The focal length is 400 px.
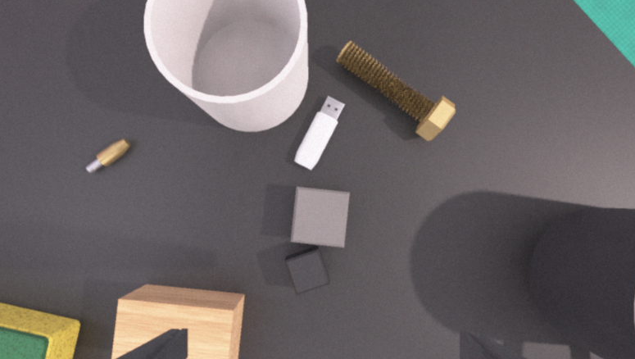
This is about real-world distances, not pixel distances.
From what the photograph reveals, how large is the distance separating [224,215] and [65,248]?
10.7cm

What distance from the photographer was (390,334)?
0.855ft

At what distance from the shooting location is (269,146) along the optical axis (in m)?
0.265

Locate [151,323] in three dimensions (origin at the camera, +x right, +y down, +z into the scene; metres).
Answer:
(-0.092, 0.080, 0.221)

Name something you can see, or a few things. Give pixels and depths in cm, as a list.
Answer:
- plug (109, 155): 25.3 cm
- block (319, 216): 24.1 cm
- USB stick (319, 134): 25.7 cm
- bolt (397, 91): 25.0 cm
- mug (232, 49): 26.3 cm
- sponge (14, 342): 21.9 cm

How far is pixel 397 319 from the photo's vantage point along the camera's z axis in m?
0.261

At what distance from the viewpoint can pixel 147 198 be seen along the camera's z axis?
262 millimetres

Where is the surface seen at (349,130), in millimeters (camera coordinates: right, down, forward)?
(21, -32, 266)

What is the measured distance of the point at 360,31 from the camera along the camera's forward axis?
26.9cm

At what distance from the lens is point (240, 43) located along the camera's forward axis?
26.3cm

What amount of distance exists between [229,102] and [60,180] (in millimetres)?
154

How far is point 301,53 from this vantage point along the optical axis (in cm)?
19.1

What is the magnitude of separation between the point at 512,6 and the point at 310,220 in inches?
7.72

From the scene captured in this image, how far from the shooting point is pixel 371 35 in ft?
0.884

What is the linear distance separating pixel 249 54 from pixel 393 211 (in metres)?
0.140
